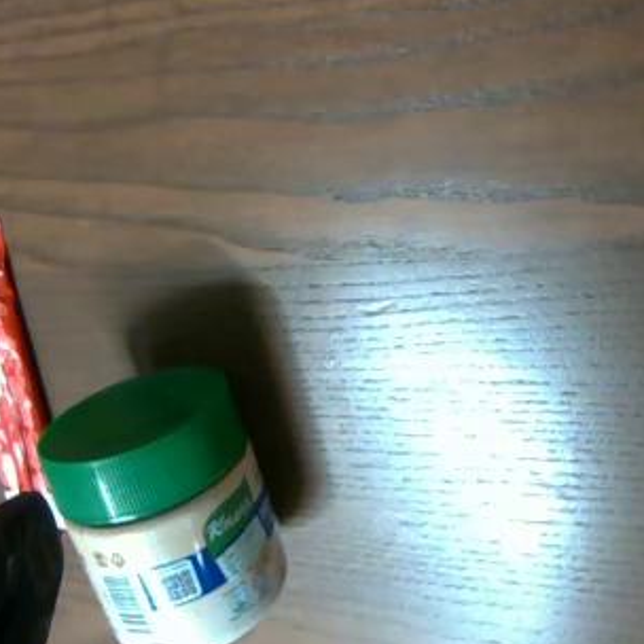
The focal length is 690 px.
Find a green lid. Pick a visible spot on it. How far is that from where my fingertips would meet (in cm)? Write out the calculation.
Where the fingertips would meet: at (386, 539), depth ≈ 9.5 cm
Green lid: at (147, 441), depth ≈ 21.1 cm
Ahead = object depth - fingertip depth = 21.1 - 9.5 = 11.6 cm
Right of the fingertips ≈ -7.4 cm
Down from the fingertips ≈ 1.3 cm
Distance = √(ahead² + right² + down²) = √(11.6² + (-7.4)² + 1.3²) = 13.8 cm
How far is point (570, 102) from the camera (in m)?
0.195
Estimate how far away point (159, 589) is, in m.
0.217
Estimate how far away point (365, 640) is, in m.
0.295
